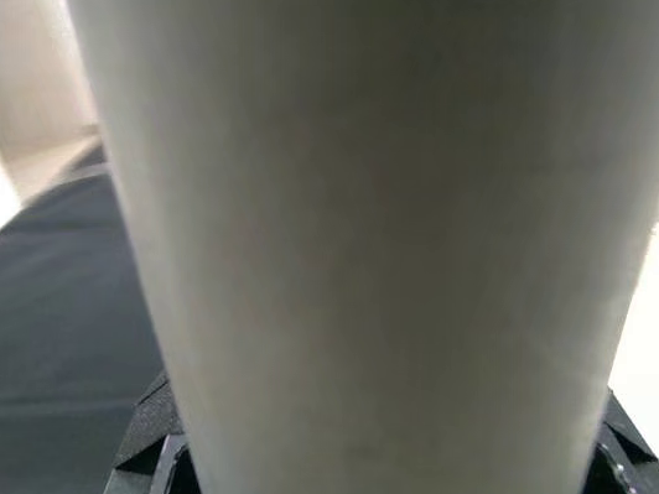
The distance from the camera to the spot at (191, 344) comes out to 2.3 in.
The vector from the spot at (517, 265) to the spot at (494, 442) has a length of 0.9 in.
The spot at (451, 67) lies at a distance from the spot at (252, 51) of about 0.6 in.
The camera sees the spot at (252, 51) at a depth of 1.6 in.
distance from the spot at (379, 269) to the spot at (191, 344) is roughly 1.0 in
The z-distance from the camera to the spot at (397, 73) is 1.6 in.
